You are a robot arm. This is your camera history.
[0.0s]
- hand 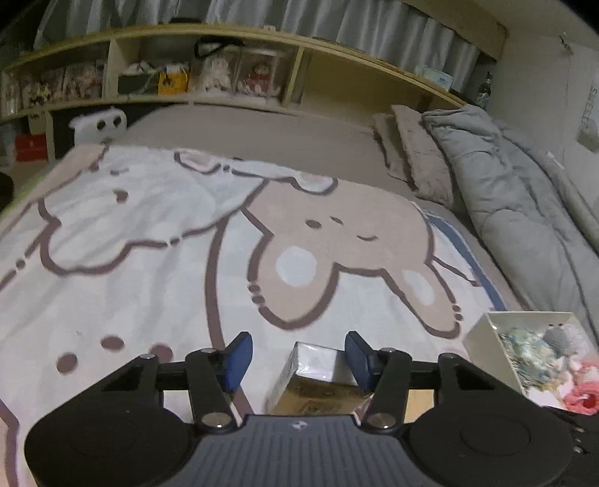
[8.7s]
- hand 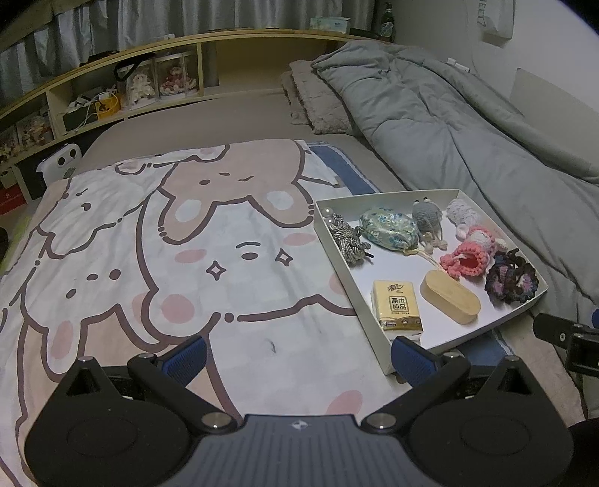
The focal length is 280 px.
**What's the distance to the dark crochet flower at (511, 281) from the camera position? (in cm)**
32.9 cm

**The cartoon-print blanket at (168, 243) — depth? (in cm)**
40.7 cm

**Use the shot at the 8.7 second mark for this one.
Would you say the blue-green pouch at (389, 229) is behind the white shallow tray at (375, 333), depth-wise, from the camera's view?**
yes

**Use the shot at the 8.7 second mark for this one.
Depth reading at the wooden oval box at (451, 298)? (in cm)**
33.1 cm

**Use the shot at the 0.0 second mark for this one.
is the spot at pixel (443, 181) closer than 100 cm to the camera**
yes

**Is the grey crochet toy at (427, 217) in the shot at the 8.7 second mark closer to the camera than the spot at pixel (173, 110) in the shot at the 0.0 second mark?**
yes

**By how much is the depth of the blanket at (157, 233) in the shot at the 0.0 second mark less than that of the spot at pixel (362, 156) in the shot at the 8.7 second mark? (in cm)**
41.6 cm

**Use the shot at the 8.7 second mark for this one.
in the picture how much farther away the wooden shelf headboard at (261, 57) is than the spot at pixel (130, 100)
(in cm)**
18.2 cm

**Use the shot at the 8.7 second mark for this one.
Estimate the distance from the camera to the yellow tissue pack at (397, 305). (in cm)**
31.9 cm

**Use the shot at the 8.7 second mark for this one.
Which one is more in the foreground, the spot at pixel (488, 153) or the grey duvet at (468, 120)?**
the spot at pixel (488, 153)

